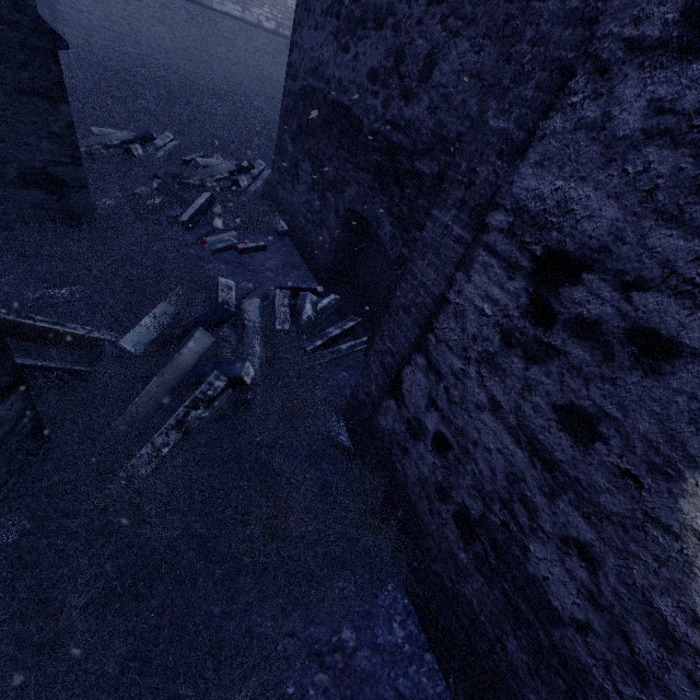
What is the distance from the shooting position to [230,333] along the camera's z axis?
3.72m

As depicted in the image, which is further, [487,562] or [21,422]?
[21,422]

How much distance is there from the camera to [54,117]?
360cm

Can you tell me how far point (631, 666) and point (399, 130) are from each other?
4222 millimetres

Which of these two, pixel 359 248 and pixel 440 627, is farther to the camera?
pixel 359 248

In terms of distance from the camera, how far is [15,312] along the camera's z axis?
2.86 m

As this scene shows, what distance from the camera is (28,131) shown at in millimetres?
3553

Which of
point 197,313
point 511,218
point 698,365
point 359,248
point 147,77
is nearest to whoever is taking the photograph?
point 698,365

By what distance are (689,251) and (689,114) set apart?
0.45 m

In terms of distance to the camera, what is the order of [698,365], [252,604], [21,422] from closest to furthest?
[698,365] < [21,422] < [252,604]

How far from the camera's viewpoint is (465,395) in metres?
2.06

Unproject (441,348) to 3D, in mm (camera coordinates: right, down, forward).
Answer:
(580, -10, 2223)

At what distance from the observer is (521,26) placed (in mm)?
1657

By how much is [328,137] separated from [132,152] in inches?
157

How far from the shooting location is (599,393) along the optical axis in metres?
1.42

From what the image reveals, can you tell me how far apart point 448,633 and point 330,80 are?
20.2 ft

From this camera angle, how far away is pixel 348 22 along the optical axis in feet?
14.1

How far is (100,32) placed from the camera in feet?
58.3

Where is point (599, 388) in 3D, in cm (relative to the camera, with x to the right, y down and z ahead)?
(102, 16, 142)

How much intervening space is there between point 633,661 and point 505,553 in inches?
23.0

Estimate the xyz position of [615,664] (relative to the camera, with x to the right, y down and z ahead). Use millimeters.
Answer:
(1073, 1272, 1416)

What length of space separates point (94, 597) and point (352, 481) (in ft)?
5.98

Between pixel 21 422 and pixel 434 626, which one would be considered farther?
pixel 434 626
